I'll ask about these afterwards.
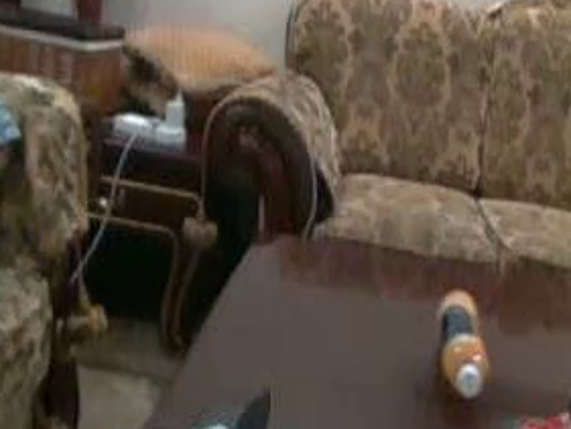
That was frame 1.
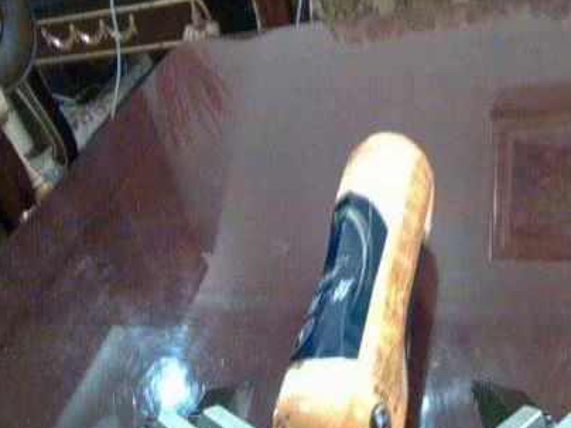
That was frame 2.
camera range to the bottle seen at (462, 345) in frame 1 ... 0.90 metres
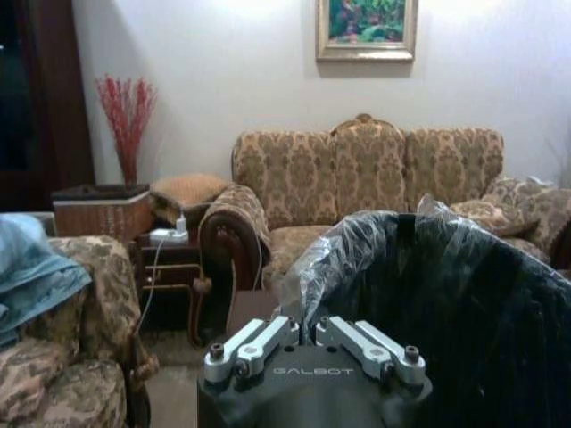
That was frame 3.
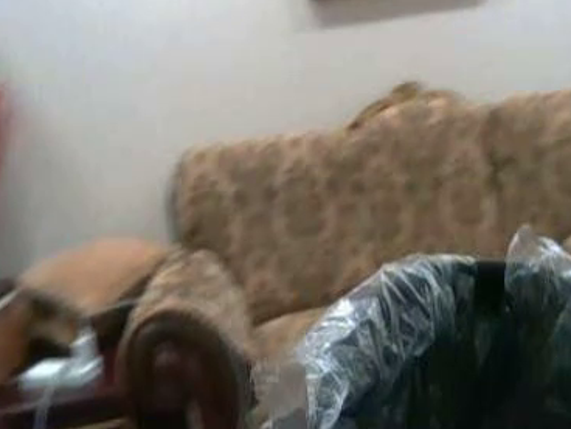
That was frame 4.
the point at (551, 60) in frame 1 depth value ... 2.23 metres
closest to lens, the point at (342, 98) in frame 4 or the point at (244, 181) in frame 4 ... the point at (244, 181) in frame 4
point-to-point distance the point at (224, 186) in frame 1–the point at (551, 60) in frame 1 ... 1.22 metres
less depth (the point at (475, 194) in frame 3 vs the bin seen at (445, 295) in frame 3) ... the bin seen at (445, 295) in frame 3
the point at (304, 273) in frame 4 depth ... 1.86 metres
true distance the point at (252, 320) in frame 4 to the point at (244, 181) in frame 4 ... 0.39 metres
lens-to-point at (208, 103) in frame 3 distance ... 2.22 metres
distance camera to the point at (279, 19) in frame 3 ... 2.17 metres
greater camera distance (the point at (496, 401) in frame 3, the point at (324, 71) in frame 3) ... the point at (324, 71) in frame 3
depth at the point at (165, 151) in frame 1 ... 1.96 metres
